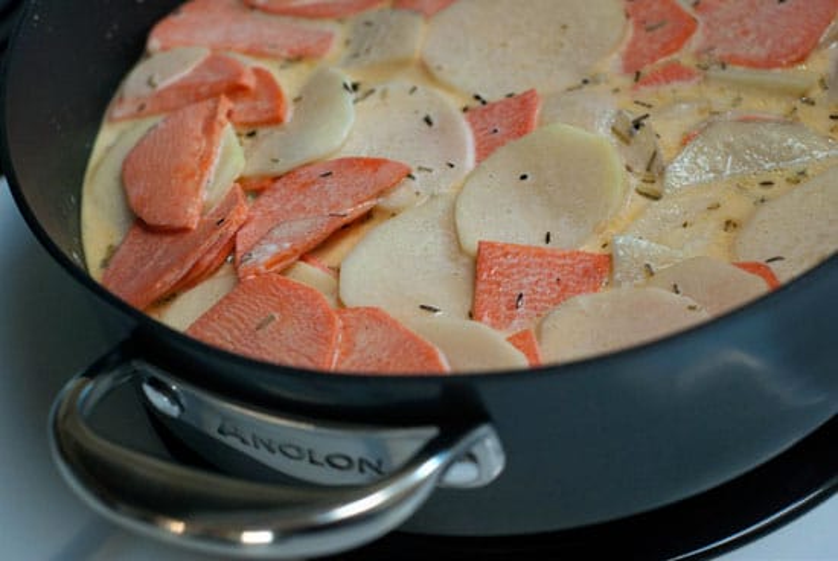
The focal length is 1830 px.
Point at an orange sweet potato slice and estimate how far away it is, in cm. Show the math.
Position in the image: (310, 209)
Edges: (236, 256), (392, 160)
Size in pixels = √((392 - 236)² + (256 - 160)²) = 183 px
Actual size ≈ 5.3 cm
Depth = focal length × actual size / size in pixels = 1830 × 5.3 / 183 = 53.0 cm
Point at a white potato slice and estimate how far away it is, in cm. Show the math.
Position in the image: (541, 189)
Edges: (457, 218), (620, 163)
Size in pixels = √((620 - 457)² + (218 - 163)²) = 172 px
Actual size ≈ 4.9 cm
Depth = focal length × actual size / size in pixels = 1830 × 4.9 / 172 = 52.1 cm
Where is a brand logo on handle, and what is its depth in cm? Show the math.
Position in the image: (300, 452)
Edges: (217, 432), (386, 471)
Size in pixels = √((386 - 217)² + (471 - 432)²) = 173 px
Actual size ≈ 4.1 cm
Depth = focal length × actual size / size in pixels = 1830 × 4.1 / 173 = 43.4 cm
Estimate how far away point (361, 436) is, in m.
0.42
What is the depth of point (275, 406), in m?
0.43
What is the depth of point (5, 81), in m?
0.53
